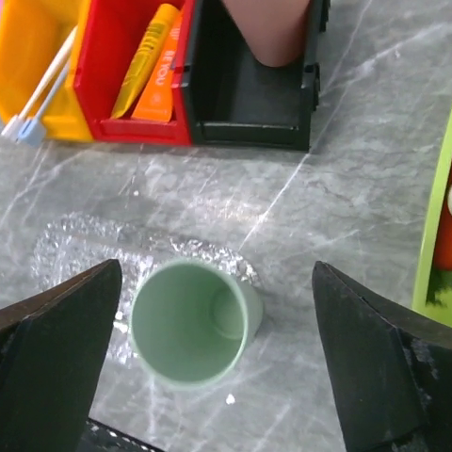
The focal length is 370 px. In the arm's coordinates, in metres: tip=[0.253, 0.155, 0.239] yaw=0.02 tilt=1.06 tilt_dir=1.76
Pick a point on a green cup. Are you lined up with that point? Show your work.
Green cup: at (195, 319)
Going straight down, the gripper lands at: (294, 278)
Error right in the image ≈ -0.087 m
Error up in the image ≈ -0.038 m
Image right, in the arm's axes = (cos(yaw), sin(yaw)) = (cos(0.02), sin(0.02)) = (1.000, 0.020)
Image up, in the arm's axes = (-sin(yaw), cos(yaw)) = (-0.020, 1.000)
Move = error right × image right + error up × image up = -0.087 × (1.000, 0.020) + (-0.038) × (-0.020, 1.000) = (-0.086, -0.040) m
Target = tip + move = (0.253, 0.155) + (-0.086, -0.040) = (0.167, 0.115) m
Length of the move = √((-0.086)² + (-0.040)²) = 0.095 m
Lined up (within 0.02 m)? 0.095 ≥ 0.02, so no
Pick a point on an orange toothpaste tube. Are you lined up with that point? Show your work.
Orange toothpaste tube: at (155, 104)
Going straight down, the gripper lands at: (294, 278)
Error right in the image ≈ -0.132 m
Error up in the image ≈ 0.181 m
Image right, in the arm's axes = (cos(yaw), sin(yaw)) = (cos(0.02), sin(0.02)) = (1.000, 0.020)
Image up, in the arm's axes = (-sin(yaw), cos(yaw)) = (-0.020, 1.000)
Move = error right × image right + error up × image up = -0.132 × (1.000, 0.020) + 0.181 × (-0.020, 1.000) = (-0.136, 0.178) m
Target = tip + move = (0.253, 0.155) + (-0.136, 0.178) = (0.117, 0.333) m
Length of the move = √((-0.136)² + 0.178²) = 0.224 m
Lined up (within 0.02 m)? 0.224 ≥ 0.02, so no
